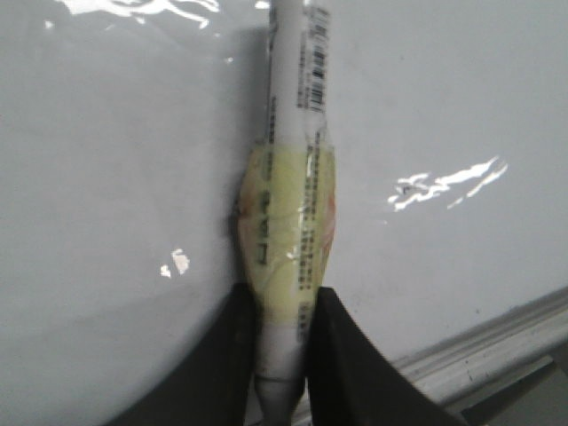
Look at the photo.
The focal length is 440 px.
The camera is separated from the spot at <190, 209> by 4.8 in.
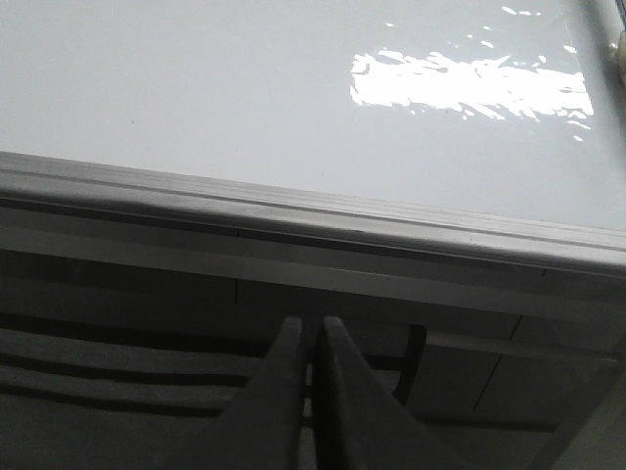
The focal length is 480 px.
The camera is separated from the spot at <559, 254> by 9.2 in.
